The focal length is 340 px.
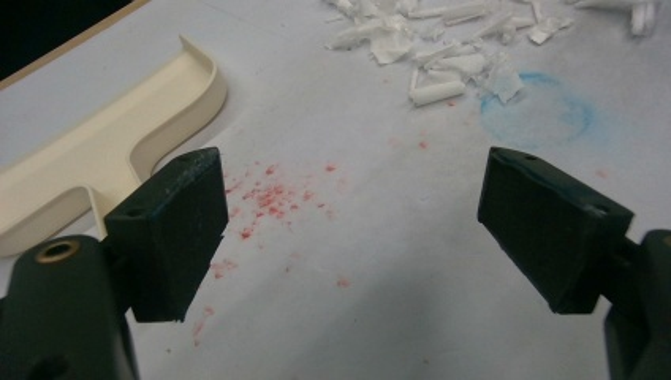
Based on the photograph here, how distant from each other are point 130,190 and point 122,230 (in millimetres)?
145

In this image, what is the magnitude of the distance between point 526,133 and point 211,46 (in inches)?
9.30

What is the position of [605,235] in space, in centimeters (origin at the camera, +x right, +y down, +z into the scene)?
(5.3, 0.9, 6.7)

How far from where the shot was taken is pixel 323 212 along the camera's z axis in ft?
0.512

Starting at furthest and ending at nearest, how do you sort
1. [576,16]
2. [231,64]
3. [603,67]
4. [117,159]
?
[231,64] > [117,159] > [576,16] > [603,67]

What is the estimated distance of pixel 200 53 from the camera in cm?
23.5

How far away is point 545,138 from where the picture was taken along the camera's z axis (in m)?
0.149

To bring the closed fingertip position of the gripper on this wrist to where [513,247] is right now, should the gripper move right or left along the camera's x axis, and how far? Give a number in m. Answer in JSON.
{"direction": "right", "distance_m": 0.041}

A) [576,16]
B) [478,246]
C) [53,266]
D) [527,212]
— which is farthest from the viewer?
[576,16]

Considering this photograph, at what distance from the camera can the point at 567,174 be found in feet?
0.265

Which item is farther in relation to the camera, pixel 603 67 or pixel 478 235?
pixel 603 67

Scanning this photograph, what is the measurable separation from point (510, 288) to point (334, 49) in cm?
17.6

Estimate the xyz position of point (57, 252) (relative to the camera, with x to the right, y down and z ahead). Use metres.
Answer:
(-0.055, 0.012, 0.067)

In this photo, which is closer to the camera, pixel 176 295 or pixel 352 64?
pixel 176 295

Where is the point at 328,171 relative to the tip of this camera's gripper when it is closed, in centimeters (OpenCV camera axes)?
(-0.8, -0.4, 6.1)

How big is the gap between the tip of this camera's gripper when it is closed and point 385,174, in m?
0.054

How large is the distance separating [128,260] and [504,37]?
0.677ft

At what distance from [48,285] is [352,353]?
0.092 meters

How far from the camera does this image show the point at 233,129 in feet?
0.675

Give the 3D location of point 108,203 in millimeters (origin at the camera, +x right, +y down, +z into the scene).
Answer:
(-122, 7, 184)

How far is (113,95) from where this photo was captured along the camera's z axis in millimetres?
269

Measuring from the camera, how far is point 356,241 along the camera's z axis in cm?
14.4

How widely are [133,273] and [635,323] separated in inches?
3.77

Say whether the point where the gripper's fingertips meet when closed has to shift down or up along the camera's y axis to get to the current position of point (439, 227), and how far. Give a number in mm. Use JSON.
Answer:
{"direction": "down", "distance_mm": 20}

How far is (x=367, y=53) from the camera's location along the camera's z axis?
215 mm

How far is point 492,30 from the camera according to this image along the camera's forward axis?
19.4 cm

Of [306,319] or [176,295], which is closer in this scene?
[176,295]
